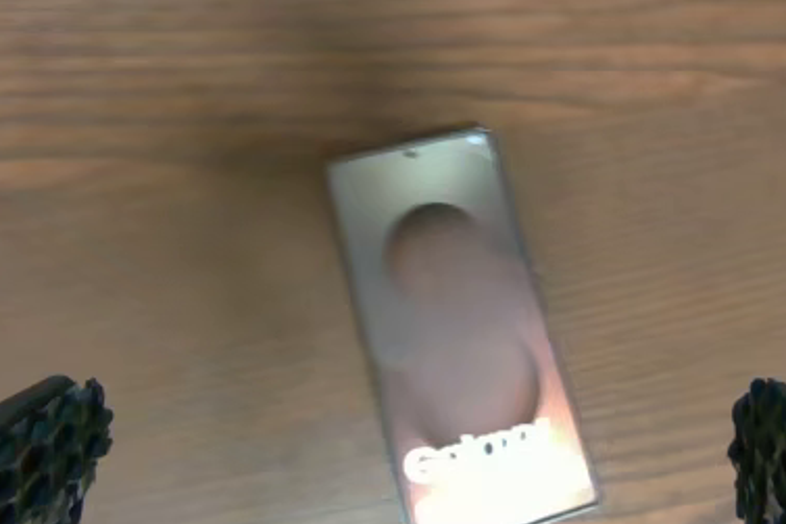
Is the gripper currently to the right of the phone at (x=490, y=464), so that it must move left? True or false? false
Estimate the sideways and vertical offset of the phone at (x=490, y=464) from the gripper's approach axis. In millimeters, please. 28 to the right, then 145 down
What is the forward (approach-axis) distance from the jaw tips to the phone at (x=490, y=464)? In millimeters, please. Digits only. 119
